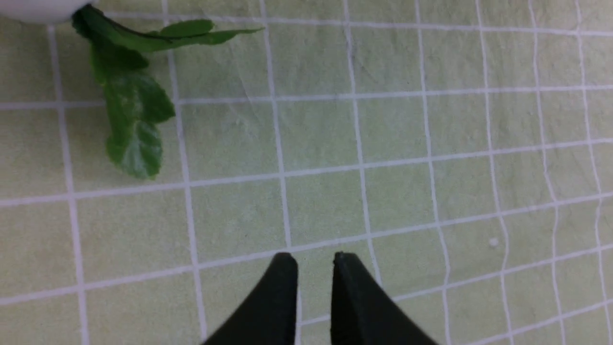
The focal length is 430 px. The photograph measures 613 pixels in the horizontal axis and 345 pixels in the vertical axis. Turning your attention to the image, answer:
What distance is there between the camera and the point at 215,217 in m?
0.207

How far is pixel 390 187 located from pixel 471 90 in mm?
85

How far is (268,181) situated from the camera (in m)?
0.218

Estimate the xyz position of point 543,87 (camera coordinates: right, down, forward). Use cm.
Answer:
(16.0, -6.2, 29.5)

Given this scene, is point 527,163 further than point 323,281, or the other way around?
point 527,163

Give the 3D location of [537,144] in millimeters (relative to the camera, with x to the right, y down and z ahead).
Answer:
(154, -23, 292)

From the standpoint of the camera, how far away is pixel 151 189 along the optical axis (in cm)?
19.6

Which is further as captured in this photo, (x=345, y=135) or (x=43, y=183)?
(x=345, y=135)

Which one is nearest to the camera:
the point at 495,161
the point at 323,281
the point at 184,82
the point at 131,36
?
the point at 131,36

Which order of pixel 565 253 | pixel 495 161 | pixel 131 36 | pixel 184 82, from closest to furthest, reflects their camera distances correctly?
pixel 131 36 < pixel 184 82 < pixel 495 161 < pixel 565 253

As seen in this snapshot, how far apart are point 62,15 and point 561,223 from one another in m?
0.313

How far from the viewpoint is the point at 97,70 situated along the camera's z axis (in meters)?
0.171

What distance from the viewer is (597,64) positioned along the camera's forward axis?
319 millimetres

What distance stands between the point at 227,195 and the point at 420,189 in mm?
114

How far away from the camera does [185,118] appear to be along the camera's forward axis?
0.667ft

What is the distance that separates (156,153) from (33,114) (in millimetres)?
50

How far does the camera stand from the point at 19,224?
17.6 centimetres

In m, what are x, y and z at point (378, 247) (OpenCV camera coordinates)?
(0.039, 0.039, 0.242)

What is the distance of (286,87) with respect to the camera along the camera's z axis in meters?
0.223

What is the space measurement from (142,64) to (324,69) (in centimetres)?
9.1

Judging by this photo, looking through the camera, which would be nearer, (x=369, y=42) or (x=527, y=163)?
(x=369, y=42)

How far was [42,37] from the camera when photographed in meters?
0.181

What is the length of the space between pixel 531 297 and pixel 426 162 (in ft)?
0.396
